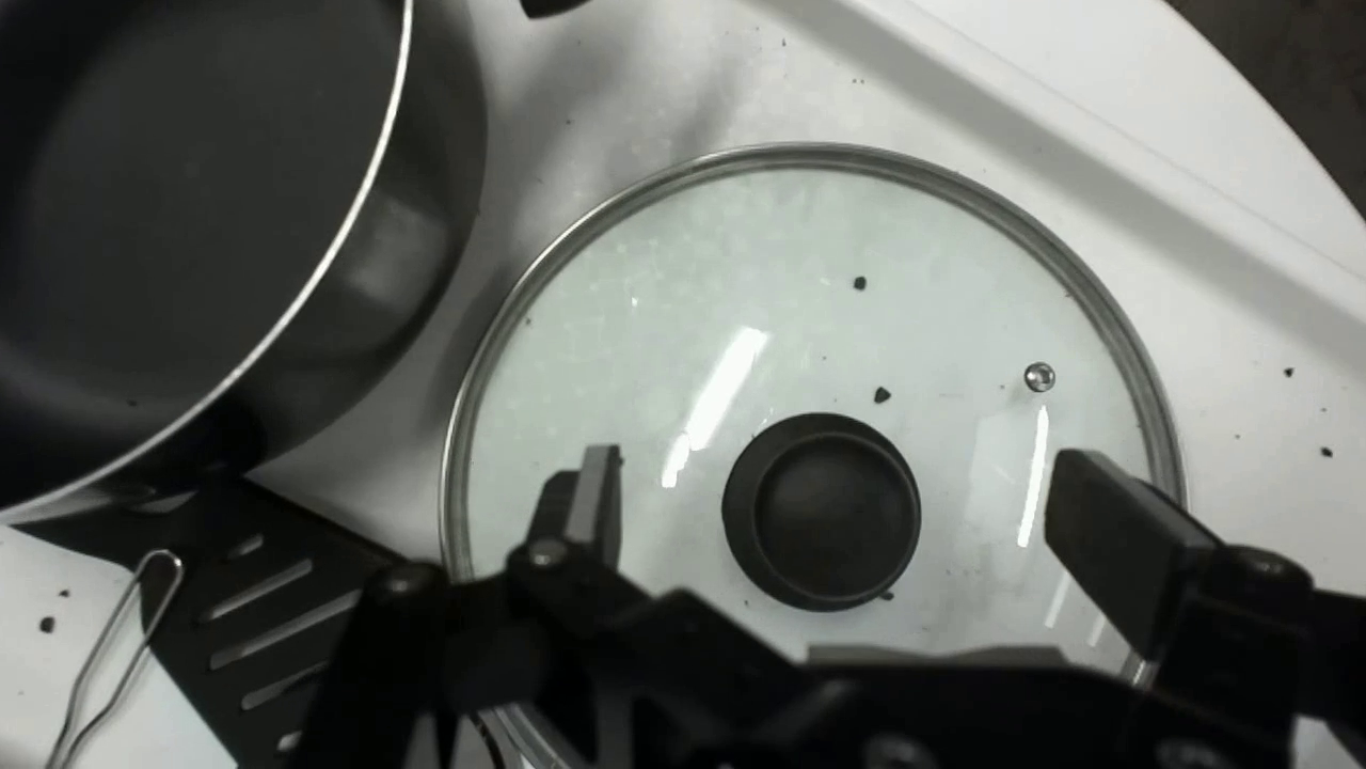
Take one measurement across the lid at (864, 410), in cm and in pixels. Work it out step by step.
Real span ≈ 24.4 cm
Endpoints: (495, 321), (1182, 488)
Span in the image = √((1182 − 495)² + (488 − 321)²) = 707 px
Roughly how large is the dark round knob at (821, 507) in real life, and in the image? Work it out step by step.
Real span ≈ 5.7 cm
Endpoints: (821, 413), (821, 610)
Span in the image = 610 − 413 = 197 px
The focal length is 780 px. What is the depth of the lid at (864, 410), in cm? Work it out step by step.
Distance = focal length × real span ÷ span in the image = 780 × 24.4 ÷ 707 = 26.9 cm
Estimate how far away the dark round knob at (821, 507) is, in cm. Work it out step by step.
Distance = focal length × real span ÷ span in the image = 780 × 5.7 ÷ 197 = 22.6 cm
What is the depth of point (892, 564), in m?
0.22
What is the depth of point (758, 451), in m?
0.23
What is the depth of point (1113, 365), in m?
0.27
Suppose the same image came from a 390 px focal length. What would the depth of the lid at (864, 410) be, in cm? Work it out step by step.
Distance = focal length × real span ÷ span in the image = 390 × 24.4 ÷ 707 = 13.5 cm
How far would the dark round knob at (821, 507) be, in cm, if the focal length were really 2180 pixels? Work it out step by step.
Distance = focal length × real span ÷ span in the image = 2180 × 5.7 ÷ 197 = 63.1 cm
